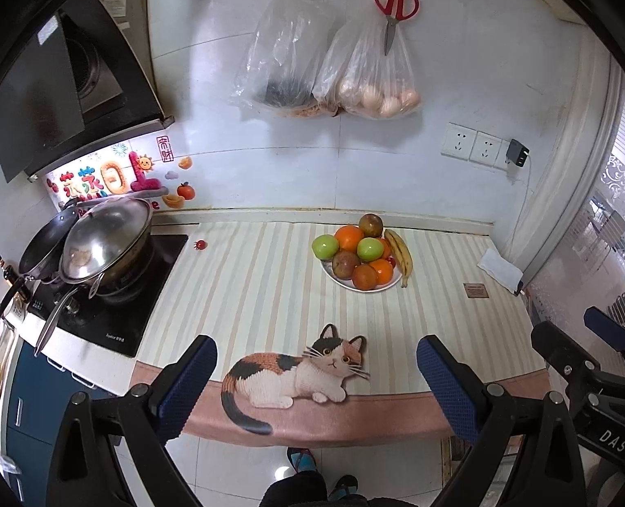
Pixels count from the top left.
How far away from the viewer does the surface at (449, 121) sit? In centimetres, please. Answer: 48.4
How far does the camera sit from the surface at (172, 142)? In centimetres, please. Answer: 55.5
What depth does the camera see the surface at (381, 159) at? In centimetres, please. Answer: 58.7
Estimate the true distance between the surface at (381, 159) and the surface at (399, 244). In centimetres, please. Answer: 22.6
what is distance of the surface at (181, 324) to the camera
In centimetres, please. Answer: 49.5
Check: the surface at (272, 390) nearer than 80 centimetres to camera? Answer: Yes
